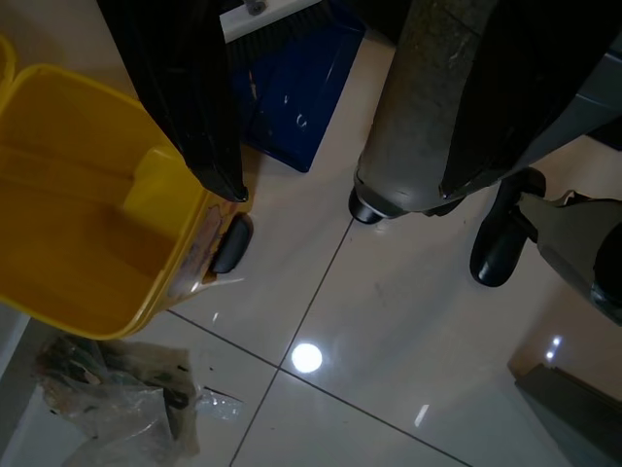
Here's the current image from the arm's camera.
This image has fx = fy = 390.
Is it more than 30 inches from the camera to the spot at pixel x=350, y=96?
no
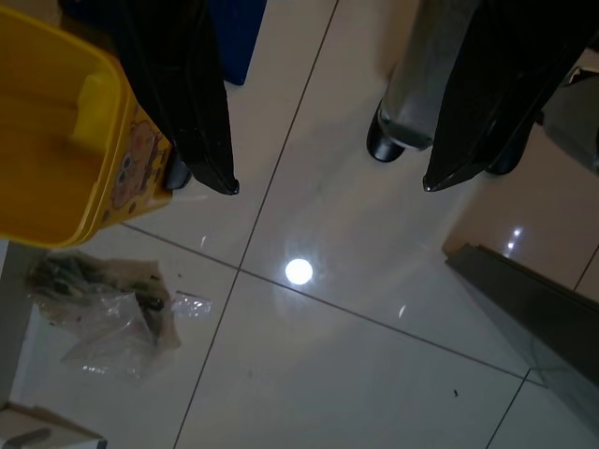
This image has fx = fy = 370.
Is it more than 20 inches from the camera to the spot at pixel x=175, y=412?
yes
